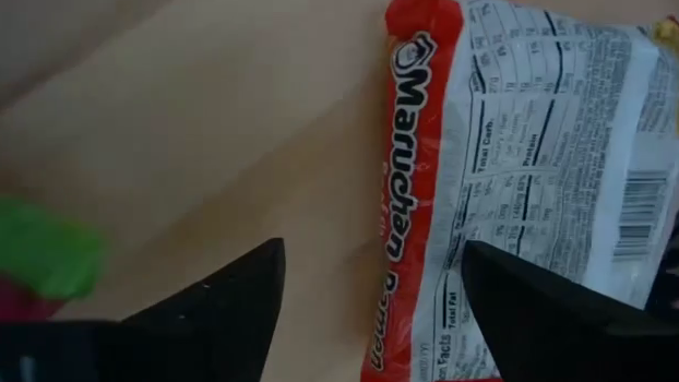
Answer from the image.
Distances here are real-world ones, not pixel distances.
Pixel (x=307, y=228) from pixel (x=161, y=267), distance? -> 5 cm
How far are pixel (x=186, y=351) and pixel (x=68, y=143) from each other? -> 7 cm
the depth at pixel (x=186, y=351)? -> 5 cm
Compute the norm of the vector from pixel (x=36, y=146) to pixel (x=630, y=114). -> 16 cm
